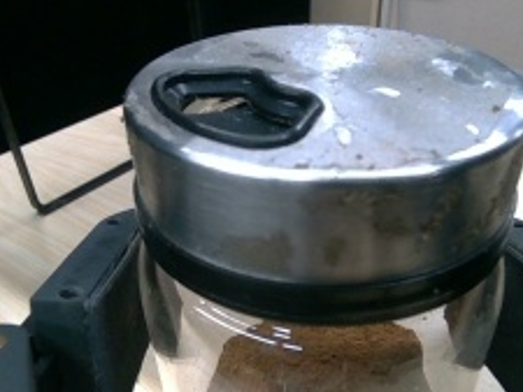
Width-wise, the metal lid at (x=328, y=140) comes in at 0.041 meters.
The camera is separated from the metal lid at (x=328, y=140) by 0.049 meters.
